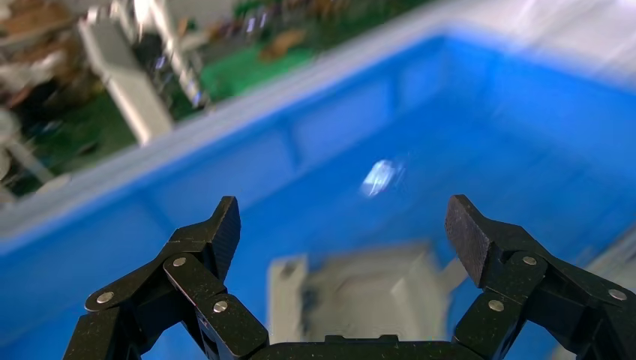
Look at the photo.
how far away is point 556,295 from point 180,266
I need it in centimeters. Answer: Roughly 11.6 centimeters in a straight line.
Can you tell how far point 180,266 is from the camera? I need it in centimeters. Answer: It's about 10.4 centimeters away.
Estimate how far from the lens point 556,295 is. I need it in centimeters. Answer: 9.7 centimeters from the camera.
